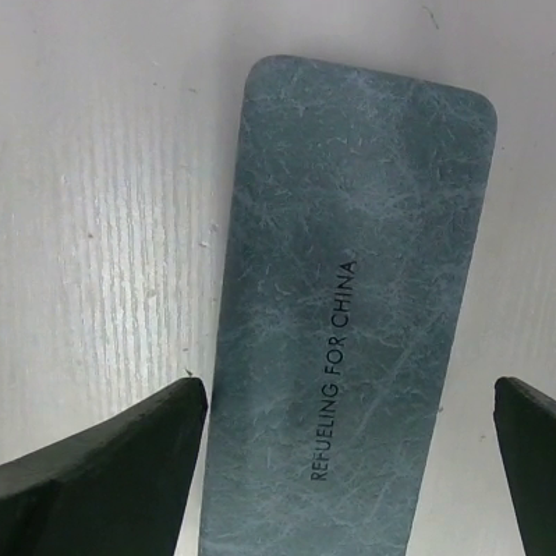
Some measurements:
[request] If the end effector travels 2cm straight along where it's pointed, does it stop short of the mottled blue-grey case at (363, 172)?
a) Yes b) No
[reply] a)
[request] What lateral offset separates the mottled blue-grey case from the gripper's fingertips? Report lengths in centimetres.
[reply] right 0.4cm
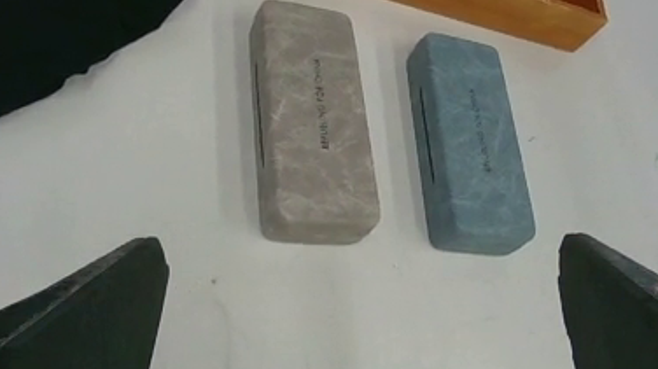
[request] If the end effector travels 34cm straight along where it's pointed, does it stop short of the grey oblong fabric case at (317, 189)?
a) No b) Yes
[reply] a)
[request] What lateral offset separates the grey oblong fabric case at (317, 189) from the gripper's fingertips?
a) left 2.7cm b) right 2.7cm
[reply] a)
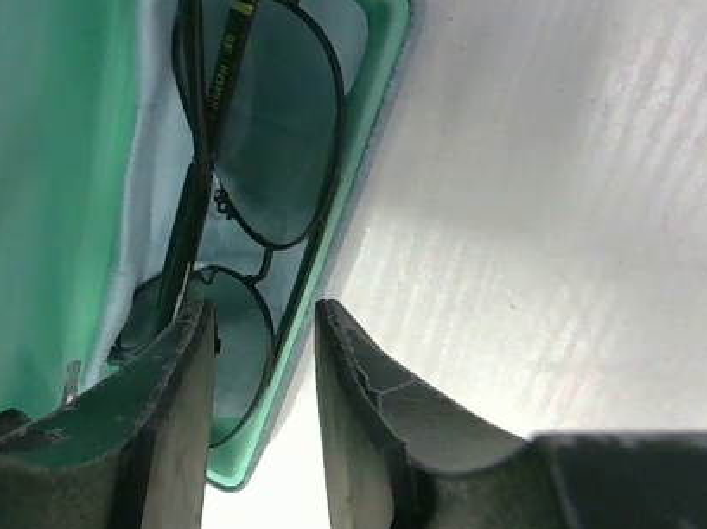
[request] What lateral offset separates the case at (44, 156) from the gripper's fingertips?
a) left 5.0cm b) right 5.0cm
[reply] a)
